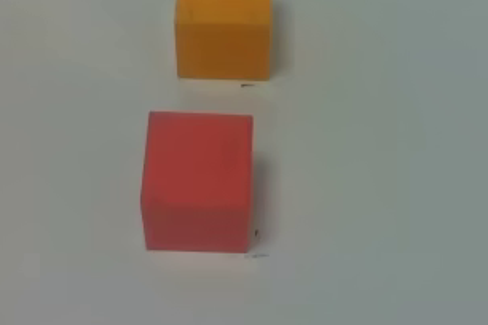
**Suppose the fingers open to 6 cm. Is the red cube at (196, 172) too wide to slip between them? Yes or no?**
no

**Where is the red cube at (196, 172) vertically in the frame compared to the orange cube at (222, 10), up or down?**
down

